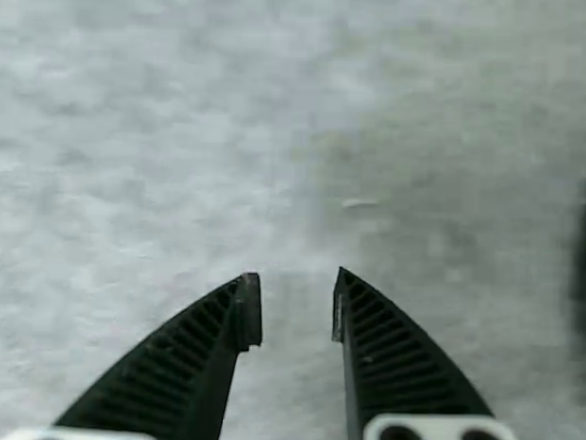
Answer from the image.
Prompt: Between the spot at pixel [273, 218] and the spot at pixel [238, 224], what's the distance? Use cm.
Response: 1.1 cm

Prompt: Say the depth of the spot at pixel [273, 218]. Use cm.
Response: 14.4 cm

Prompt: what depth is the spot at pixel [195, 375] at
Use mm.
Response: 92 mm

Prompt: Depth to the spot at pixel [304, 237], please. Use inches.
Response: 5.8 in

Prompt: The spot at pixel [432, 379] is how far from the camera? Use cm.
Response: 9.0 cm

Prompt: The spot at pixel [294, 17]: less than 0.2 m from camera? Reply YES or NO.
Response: YES

